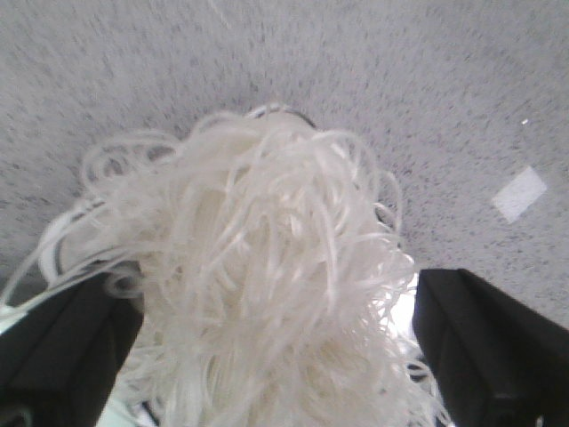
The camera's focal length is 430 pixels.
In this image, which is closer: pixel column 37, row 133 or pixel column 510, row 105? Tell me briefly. Pixel column 37, row 133.
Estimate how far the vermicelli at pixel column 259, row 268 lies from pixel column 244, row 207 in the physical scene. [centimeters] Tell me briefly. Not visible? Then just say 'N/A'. Close to 2.0 centimeters.
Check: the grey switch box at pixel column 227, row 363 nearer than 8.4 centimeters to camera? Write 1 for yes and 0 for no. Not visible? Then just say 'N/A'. N/A
